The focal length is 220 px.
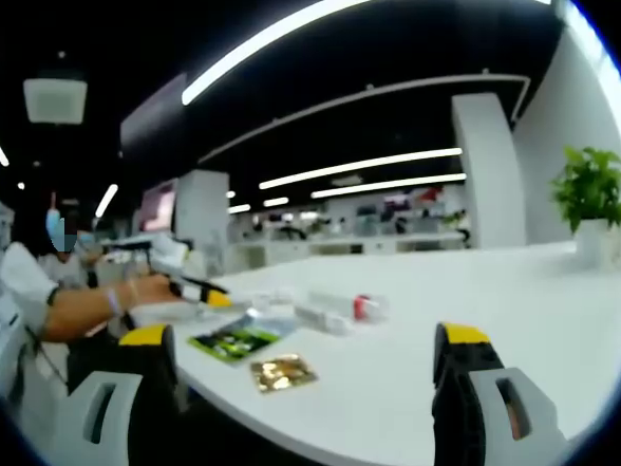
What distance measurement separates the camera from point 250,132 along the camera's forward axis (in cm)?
343.9

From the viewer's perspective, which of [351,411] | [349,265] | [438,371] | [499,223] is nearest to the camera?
[438,371]

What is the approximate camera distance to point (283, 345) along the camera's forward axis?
0.30 m

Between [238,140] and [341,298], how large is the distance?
3.89m

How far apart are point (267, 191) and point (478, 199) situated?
4.35m

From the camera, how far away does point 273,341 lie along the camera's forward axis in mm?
309

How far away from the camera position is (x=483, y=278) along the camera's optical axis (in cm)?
47.7

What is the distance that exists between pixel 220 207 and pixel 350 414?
481.5 cm

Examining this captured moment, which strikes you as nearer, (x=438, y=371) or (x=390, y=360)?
(x=438, y=371)

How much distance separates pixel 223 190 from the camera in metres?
4.58

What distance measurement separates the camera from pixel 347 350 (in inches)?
11.00

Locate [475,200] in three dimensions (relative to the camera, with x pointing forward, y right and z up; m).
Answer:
(2.217, 2.046, 0.398)

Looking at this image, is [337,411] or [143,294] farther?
[143,294]

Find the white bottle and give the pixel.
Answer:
(339, 309)

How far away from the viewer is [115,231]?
3.69 metres

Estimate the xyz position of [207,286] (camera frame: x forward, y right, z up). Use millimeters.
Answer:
(401, -202, -106)

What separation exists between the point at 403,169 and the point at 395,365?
15.349 ft

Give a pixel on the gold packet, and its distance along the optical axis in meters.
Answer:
(282,373), 0.222 meters

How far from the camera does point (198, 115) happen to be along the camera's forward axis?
280.8cm
